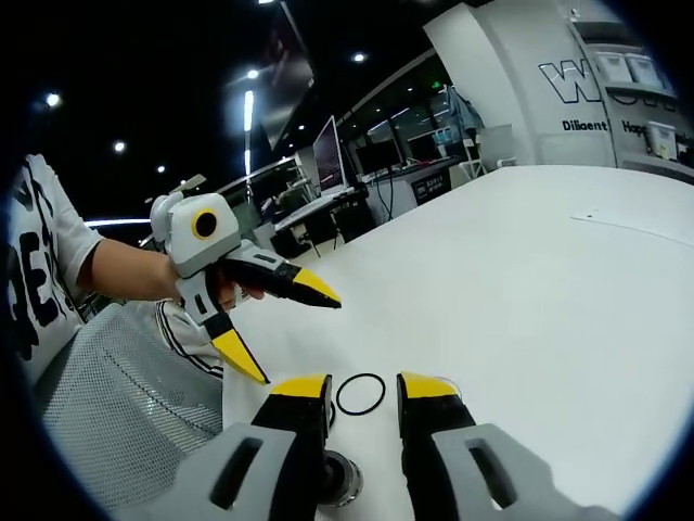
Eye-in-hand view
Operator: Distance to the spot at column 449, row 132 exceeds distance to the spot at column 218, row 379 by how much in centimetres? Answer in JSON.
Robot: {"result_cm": 180.1}
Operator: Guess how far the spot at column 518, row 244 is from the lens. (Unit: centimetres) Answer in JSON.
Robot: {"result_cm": 27.0}
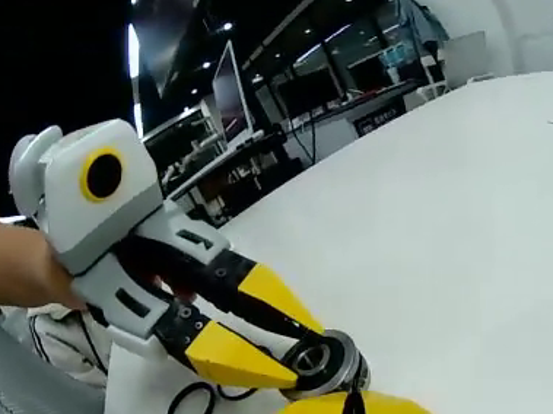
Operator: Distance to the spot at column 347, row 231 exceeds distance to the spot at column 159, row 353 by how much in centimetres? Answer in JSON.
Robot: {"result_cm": 14.9}
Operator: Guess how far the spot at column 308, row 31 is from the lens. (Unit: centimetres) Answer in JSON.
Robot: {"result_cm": 390.5}
